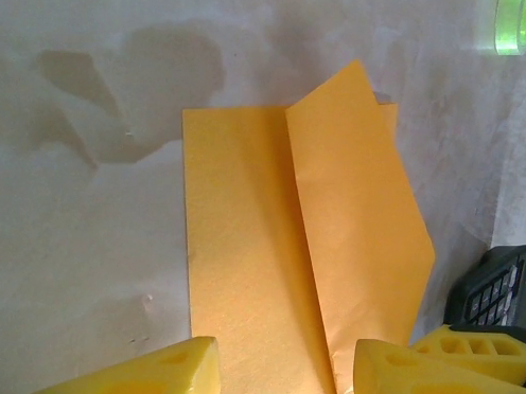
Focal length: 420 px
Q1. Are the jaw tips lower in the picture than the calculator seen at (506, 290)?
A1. Yep.

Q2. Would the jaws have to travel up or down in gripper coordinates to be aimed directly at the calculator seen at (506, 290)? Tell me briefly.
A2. It's down in the gripper's frame.

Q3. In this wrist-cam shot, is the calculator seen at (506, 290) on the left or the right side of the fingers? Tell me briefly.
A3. Going by the photo, right.

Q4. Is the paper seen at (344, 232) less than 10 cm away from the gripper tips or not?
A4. Yep.

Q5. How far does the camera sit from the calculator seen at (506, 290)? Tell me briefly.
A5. I'd estimate 32.3 cm.

